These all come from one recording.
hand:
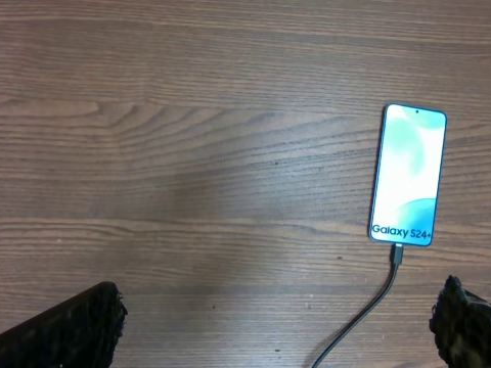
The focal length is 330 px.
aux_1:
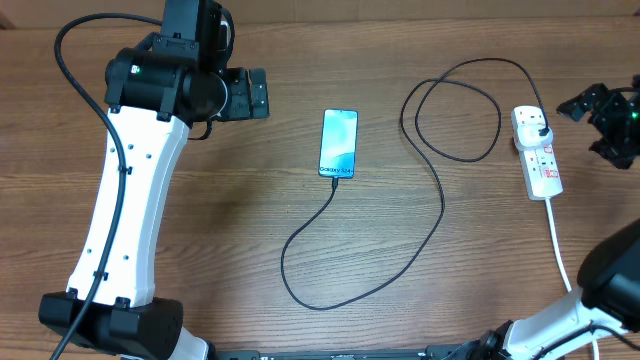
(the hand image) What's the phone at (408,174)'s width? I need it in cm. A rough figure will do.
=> 8 centimetres
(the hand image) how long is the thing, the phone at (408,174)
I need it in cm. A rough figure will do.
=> 16 centimetres
